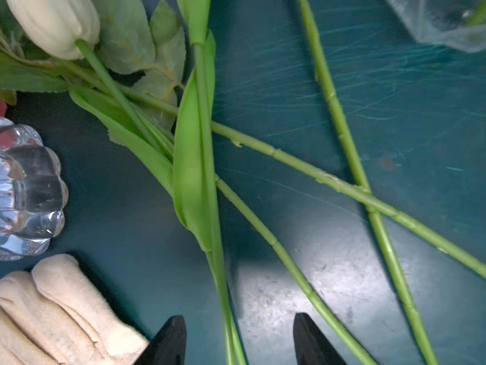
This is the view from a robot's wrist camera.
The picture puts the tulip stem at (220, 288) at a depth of 129 mm.
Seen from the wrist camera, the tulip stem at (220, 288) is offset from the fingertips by 13 mm left.
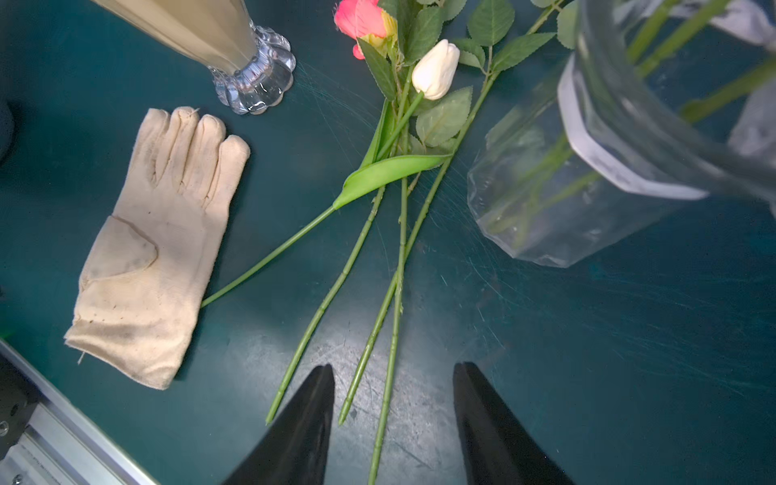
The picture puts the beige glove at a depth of 278 mm.
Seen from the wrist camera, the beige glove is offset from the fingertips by 236 mm left.
